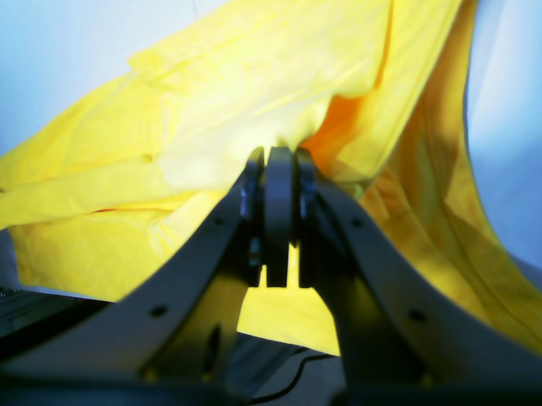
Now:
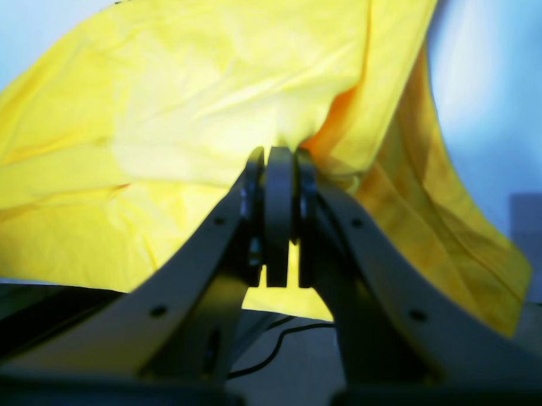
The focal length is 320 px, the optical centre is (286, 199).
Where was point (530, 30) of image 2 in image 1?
out of view
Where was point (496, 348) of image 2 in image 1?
on the gripper
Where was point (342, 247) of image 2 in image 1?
on the gripper
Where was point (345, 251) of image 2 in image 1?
on the gripper
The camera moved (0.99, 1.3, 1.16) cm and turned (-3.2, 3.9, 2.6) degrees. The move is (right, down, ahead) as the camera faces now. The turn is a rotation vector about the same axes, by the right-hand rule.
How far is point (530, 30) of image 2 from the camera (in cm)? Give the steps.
In image 1: out of view, so can't triangulate
Estimated depth: about 13.4 cm
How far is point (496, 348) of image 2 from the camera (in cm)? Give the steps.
In image 1: it moves with the camera, so can't triangulate
Estimated depth: about 5.2 cm
